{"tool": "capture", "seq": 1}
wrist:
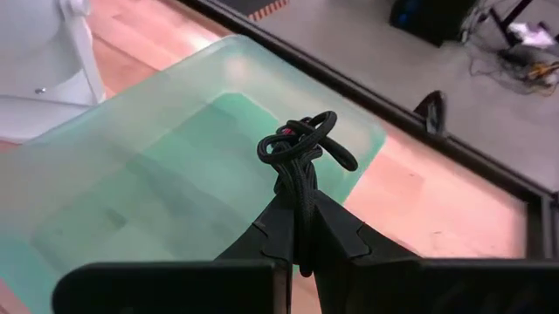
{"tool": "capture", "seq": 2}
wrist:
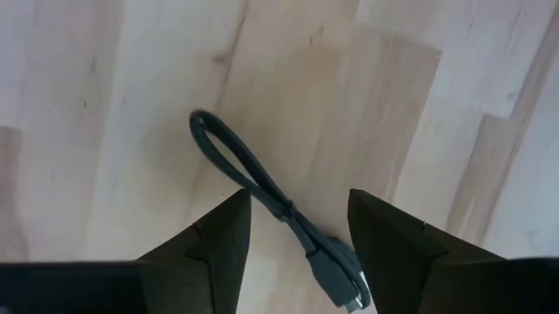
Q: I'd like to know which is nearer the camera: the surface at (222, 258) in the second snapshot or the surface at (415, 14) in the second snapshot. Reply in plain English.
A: The surface at (222, 258) in the second snapshot.
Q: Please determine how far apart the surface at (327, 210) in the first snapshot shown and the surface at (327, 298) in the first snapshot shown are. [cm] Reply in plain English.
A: Just about 2.4 cm.
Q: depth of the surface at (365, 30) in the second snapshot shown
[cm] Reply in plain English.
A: Maybe 12.0 cm.
